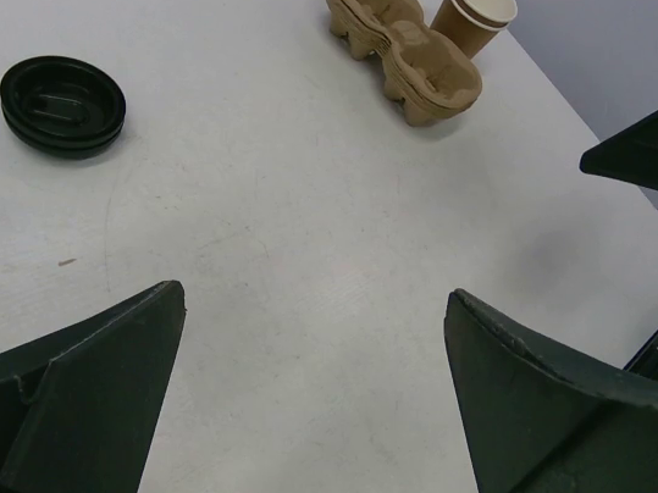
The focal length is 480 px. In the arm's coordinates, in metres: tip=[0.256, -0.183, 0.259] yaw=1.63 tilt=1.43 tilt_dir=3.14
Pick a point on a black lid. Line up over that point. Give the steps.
Black lid: pixel (64, 106)
Going straight down, the gripper lands at: (200, 421)
Gap right in the picture ≈ -0.150 m
Gap up in the picture ≈ 0.233 m
Picture right, in the arm's axes = (cos(yaw), sin(yaw)) = (cos(1.63), sin(1.63)) = (-0.059, 0.998)
Picture up, in the arm's axes = (-sin(yaw), cos(yaw)) = (-0.998, -0.059)
Move = gap right · picture right + gap up · picture up = -0.150 · (-0.059, 0.998) + 0.233 · (-0.998, -0.059) = (-0.224, -0.163) m
Target = tip + move = (0.256, -0.183) + (-0.224, -0.163) = (0.032, -0.346) m
Length of the move = √((-0.224)² + (-0.163)²) = 0.277 m
Lined up to begin with (within 0.02 m)? 0.277 ≥ 0.02, so no
